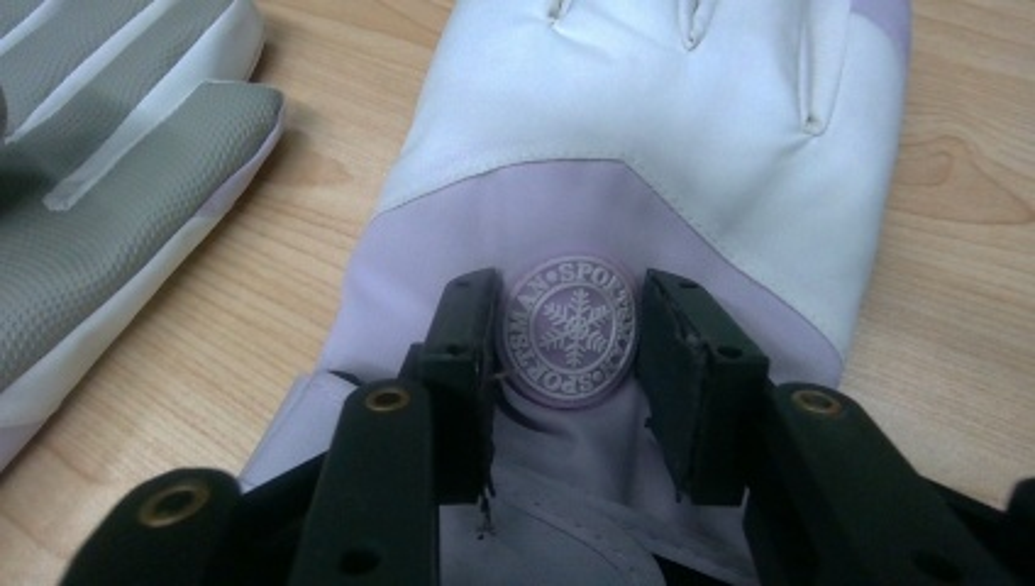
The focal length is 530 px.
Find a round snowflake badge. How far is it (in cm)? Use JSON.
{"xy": [569, 330], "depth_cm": 9.1}
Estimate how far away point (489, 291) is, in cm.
8.9
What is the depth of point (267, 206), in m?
0.149
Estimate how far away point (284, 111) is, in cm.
14.7
